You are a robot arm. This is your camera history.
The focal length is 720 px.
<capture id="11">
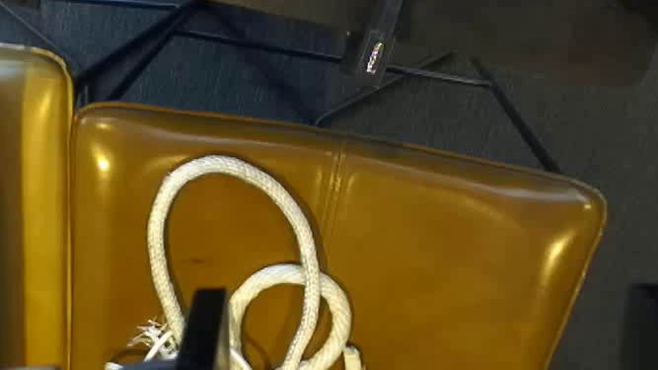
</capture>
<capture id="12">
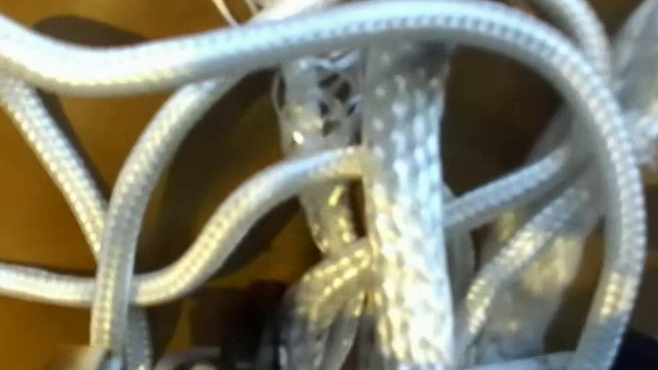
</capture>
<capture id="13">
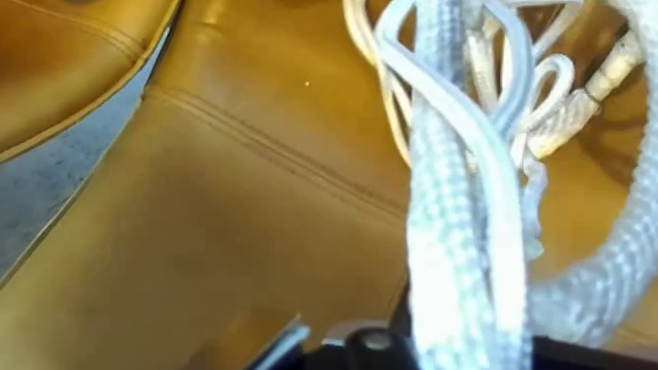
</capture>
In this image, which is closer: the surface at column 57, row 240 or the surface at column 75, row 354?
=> surface at column 75, row 354
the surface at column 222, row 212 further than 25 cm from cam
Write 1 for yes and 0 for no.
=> 1
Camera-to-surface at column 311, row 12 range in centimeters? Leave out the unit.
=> 44.8
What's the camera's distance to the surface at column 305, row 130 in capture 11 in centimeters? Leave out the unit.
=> 64.0
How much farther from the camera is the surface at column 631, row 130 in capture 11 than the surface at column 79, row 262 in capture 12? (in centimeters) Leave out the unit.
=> 121.4
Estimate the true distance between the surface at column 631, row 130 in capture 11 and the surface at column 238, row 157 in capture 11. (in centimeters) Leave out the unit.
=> 98.7
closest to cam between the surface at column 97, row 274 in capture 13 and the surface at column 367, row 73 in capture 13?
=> surface at column 97, row 274 in capture 13
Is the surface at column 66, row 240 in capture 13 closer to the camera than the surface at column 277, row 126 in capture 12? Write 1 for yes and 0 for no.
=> 0
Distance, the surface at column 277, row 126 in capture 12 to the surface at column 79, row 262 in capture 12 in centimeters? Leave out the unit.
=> 5.4
